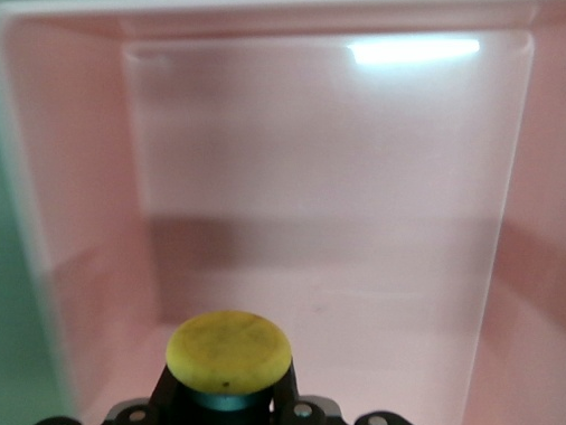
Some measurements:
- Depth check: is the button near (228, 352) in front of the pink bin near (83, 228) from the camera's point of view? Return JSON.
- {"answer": true}
